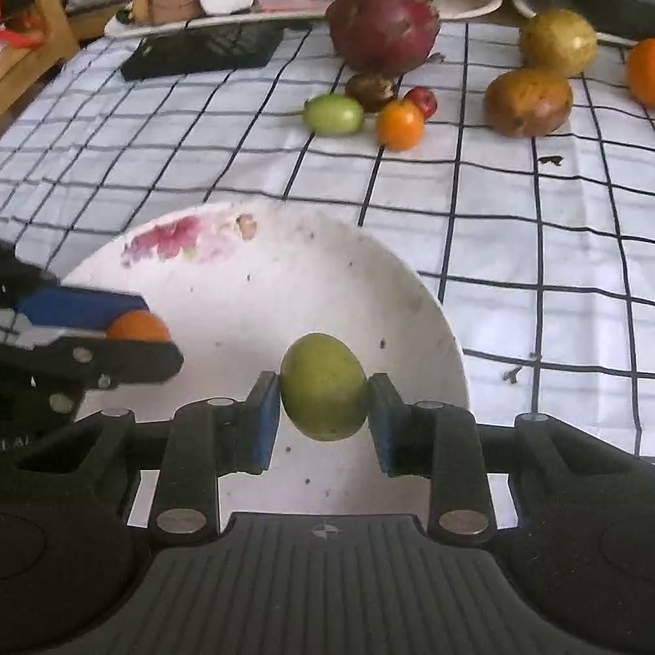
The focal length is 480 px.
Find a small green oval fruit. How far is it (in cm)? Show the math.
Position in the image: (331, 115)
Edge pixels: (303, 114), (363, 114)
Apparent size = 363 - 303 = 60 px
Actual size ≈ 3.7 cm
Depth = focal length · actual size / apparent size = 480 · 3.7 / 60 = 29.6 cm
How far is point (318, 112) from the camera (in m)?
0.284
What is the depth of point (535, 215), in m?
0.234
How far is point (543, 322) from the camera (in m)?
0.198
